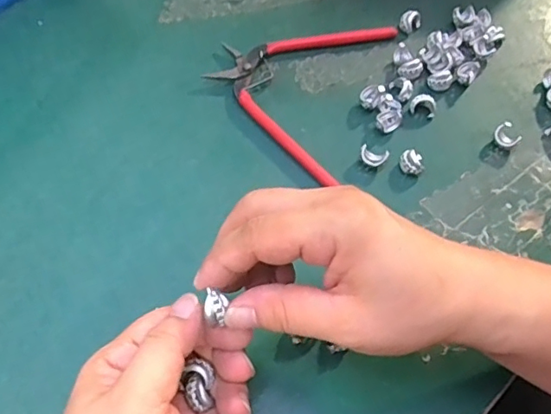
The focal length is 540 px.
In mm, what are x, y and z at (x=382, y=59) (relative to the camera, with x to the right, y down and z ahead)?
(81, -111, 403)

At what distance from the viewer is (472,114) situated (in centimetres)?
38.1

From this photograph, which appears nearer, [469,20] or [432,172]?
[432,172]

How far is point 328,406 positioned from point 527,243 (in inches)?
6.28

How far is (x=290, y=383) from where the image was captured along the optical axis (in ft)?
0.952

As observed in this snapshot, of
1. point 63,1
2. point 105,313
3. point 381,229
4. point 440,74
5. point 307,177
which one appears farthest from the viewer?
point 63,1

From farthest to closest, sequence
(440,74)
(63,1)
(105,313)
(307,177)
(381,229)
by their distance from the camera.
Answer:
(63,1) → (440,74) → (307,177) → (105,313) → (381,229)

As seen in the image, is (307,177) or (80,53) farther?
(80,53)

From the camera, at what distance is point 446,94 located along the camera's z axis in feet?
1.271

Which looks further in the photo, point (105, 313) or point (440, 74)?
point (440, 74)

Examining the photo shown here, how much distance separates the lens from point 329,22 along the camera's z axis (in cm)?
41.9

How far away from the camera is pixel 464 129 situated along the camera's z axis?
0.374 m

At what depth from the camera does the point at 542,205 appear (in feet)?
1.127

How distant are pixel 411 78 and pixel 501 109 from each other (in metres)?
0.067

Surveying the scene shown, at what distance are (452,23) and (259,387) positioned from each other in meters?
0.306

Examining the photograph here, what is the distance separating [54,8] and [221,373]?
0.326 m

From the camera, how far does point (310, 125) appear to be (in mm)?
376

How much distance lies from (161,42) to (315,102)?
0.128 m

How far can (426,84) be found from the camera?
38.9 cm

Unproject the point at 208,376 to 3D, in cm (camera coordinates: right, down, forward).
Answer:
(-3.2, 7.9, 25.0)

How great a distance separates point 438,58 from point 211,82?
16.7 centimetres

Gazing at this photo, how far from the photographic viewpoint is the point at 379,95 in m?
0.373

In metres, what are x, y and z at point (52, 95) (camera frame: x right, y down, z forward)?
(-0.160, -0.079, 0.382)
